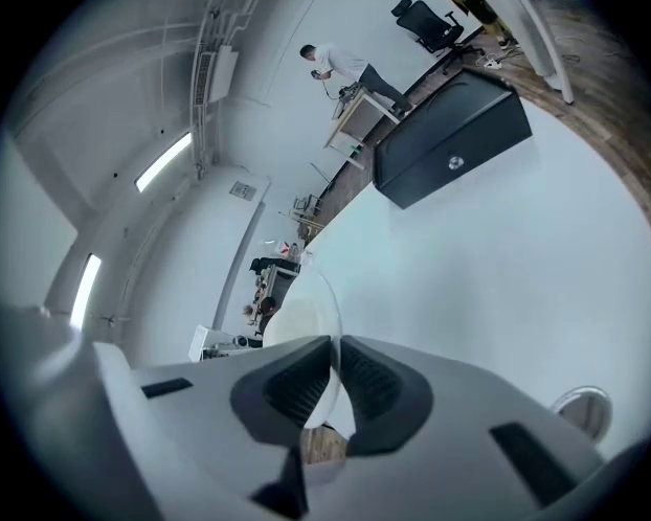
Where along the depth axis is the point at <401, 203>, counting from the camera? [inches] 9.3 in
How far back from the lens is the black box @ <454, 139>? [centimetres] 11.7 cm
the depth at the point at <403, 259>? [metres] 0.230 m
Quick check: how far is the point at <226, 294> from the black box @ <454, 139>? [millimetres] 2960 mm
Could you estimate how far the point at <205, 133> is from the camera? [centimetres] 200.5 cm
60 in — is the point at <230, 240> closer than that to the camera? No
